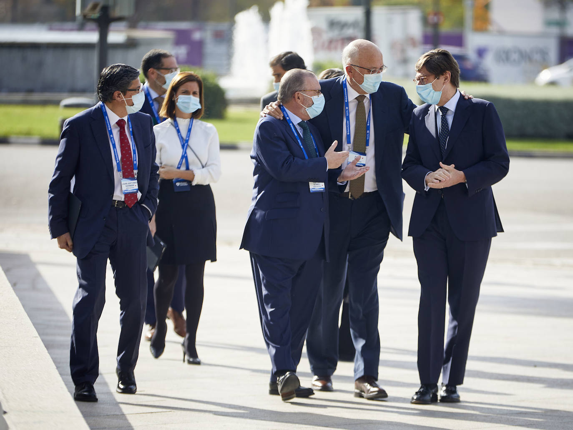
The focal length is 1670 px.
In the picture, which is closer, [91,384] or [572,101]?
[91,384]

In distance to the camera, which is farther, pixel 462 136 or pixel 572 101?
pixel 572 101

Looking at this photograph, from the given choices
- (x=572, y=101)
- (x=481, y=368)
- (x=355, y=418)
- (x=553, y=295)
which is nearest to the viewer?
(x=355, y=418)

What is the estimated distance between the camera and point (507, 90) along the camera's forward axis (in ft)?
180

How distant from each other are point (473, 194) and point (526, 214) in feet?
58.2

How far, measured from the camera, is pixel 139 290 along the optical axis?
406 inches

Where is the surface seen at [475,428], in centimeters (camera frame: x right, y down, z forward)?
(105, 119, 934)

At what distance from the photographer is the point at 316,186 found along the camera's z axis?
34.4 ft

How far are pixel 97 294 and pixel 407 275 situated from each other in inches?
382

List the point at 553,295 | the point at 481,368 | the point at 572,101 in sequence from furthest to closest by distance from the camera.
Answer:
the point at 572,101 > the point at 553,295 > the point at 481,368

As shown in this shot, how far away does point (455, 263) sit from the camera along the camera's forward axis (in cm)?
1055

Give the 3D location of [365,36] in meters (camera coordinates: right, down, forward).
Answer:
(1.50, -3.39, 31.80)

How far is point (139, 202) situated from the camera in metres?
10.3

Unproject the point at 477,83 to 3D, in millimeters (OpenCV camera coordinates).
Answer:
(9070, -6232, 79375)

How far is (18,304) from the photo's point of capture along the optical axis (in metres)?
9.59

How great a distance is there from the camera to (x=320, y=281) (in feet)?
36.0

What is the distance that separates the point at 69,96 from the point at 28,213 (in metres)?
31.9

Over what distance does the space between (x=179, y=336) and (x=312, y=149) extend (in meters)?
3.77

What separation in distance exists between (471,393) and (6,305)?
10.7ft

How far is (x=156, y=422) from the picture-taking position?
30.4ft

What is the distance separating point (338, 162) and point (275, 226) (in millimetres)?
555

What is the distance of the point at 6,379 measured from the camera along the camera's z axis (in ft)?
23.1
